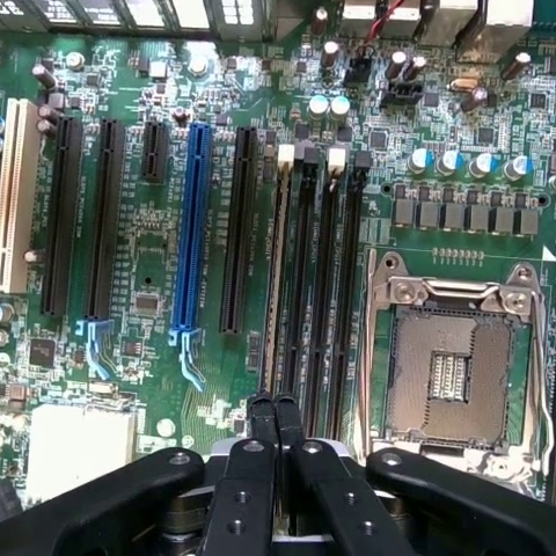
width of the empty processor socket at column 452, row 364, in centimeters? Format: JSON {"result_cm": 4.8}
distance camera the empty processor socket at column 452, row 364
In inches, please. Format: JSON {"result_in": 7.7}
